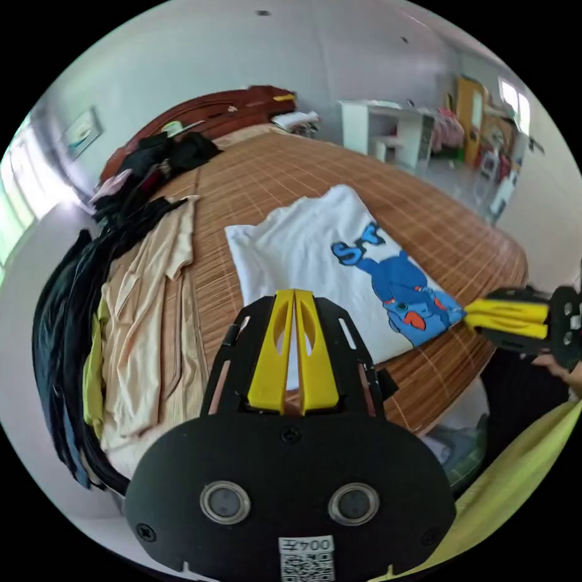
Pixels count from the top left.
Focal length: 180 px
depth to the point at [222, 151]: 1.730 metres
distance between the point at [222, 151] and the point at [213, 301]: 2.271 metres
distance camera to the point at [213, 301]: 0.457 metres
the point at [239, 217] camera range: 0.668 metres
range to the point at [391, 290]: 0.353 metres
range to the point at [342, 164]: 0.846 metres
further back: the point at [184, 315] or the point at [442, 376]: the point at [184, 315]
